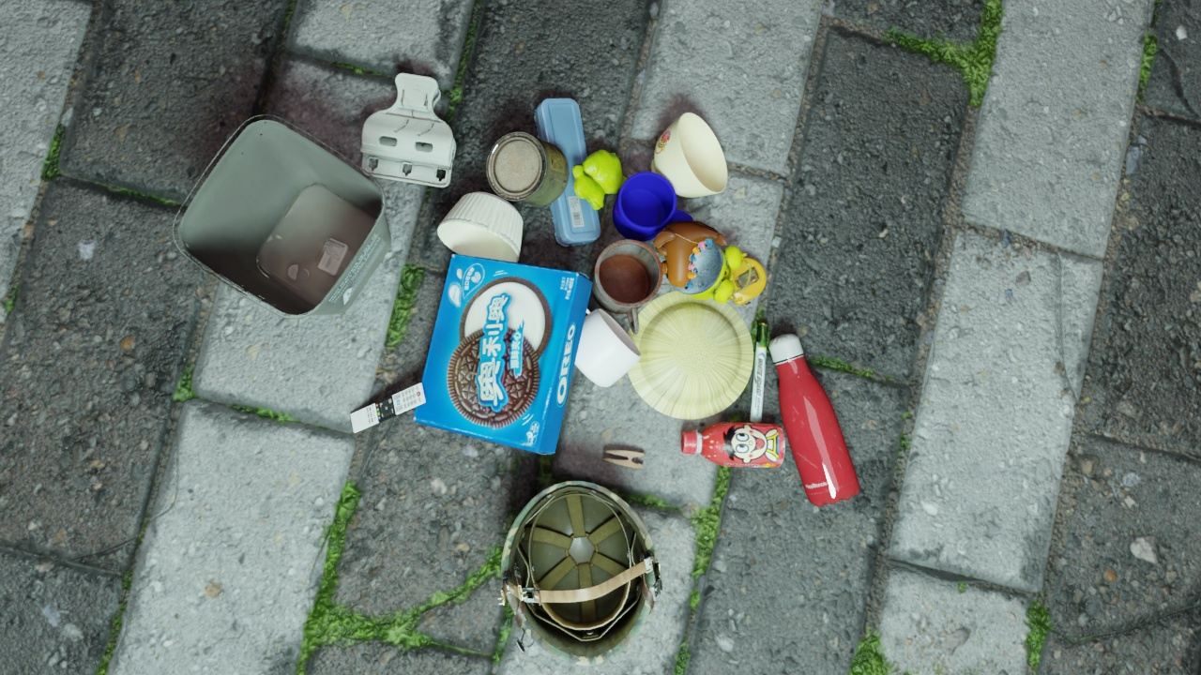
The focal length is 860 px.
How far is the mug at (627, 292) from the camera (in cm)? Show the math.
Opposite edges: (644, 242), (608, 312)
Physical size across the line of sight ≈ 10.7 cm
Size in pixels = √((644 − 608)² + (312 − 242)²) = 79 px
Depth = focal length × physical size ÷ size in pixels = 860 × 10.7 ÷ 79 = 116.5 cm
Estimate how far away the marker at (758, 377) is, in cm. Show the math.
Opposite edges: (763, 321), (755, 422)
Physical size across the line of sight ≈ 14.5 cm
Size in pixels = √((763 − 755)² + (422 − 321)²) = 101 px
Depth = focal length × physical size ÷ size in pixels = 860 × 14.5 ÷ 101 = 123.5 cm
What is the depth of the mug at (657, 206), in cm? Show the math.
Opposite edges: (613, 222), (675, 192)
Physical size across the line of sight ≈ 9.6 cm
Size in pixels = √((675 − 613)² + (222 − 192)²) = 69 px
Depth = focal length × physical size ÷ size in pixels = 860 × 9.6 ÷ 69 = 119.7 cm
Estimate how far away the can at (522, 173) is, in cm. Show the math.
Opposite edges: (485, 169), (569, 169)
Physical size across the line of sight ≈ 11.2 cm
Size in pixels = 569 − 485 = 84 px
Depth = focal length × physical size ÷ size in pixels = 860 × 11.2 ÷ 84 = 114.7 cm
